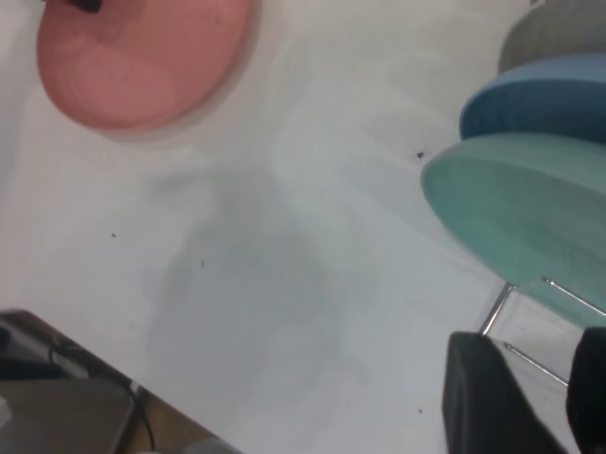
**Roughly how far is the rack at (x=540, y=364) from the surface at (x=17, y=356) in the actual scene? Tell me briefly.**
137.6 centimetres

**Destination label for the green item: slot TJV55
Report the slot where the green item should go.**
Slot TJV55

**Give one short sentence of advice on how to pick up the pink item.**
Grip it gently by its rim and keep it steady while lifting.

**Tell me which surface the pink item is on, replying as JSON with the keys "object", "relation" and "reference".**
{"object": "pink plate", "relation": "on", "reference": "white tabletop"}

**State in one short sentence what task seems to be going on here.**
Plates seem to be getting loaded into or taken out of a wire rack.

